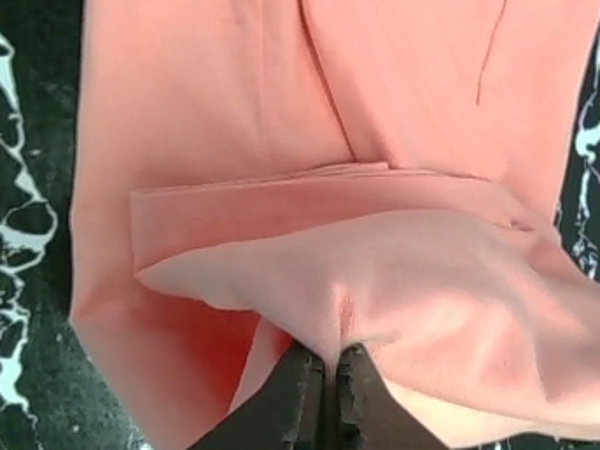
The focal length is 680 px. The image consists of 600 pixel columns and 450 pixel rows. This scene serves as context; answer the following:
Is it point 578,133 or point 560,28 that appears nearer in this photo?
point 560,28

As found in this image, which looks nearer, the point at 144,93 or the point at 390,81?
the point at 144,93

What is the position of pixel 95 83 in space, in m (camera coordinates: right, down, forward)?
(-0.076, -0.053, 0.264)

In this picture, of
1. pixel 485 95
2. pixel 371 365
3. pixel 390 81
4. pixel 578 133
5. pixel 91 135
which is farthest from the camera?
pixel 578 133

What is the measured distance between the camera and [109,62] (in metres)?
0.264

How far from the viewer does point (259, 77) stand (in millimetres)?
281

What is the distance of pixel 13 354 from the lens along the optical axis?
10.50 inches

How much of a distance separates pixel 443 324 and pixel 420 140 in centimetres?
16.5

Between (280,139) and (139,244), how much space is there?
0.235 ft

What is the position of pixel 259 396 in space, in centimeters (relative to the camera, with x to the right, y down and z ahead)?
(-0.6, 2.7, 10.5)

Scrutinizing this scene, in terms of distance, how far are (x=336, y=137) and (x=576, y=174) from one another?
149 millimetres

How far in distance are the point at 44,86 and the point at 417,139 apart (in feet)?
0.501

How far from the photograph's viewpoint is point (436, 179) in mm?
299

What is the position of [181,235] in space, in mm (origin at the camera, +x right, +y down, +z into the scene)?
(-46, 4, 271)

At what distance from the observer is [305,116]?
0.952ft

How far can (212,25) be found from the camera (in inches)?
10.76

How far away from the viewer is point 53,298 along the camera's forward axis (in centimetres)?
27.0

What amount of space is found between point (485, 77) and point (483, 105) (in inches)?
0.51

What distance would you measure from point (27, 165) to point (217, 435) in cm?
20.1

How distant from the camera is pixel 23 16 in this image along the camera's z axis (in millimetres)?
257

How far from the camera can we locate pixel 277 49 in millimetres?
281

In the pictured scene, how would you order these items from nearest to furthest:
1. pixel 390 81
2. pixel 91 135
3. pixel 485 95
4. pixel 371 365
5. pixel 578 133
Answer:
1. pixel 371 365
2. pixel 91 135
3. pixel 390 81
4. pixel 485 95
5. pixel 578 133

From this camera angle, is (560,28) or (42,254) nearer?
(42,254)
